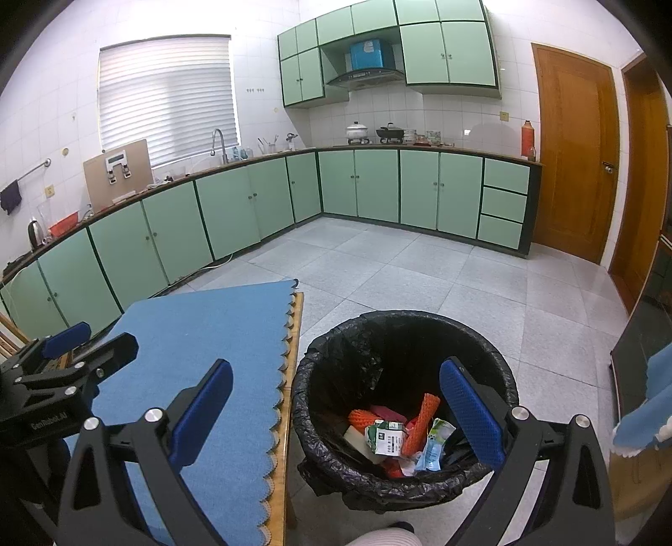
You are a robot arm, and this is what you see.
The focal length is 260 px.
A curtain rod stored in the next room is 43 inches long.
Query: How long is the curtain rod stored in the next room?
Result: The curtain rod is 43 inches long.
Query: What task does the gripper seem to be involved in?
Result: It seems to be putting rubbish into a bin or picking items out of it.
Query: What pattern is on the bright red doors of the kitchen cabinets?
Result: The cabinet doors aren't red; they are plain pale green.
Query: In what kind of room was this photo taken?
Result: It was taken in a kitchen with a tiled floor.
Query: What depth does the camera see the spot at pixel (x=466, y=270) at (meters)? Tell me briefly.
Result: Roughly 1.61 meters.
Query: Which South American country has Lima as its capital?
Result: Peru
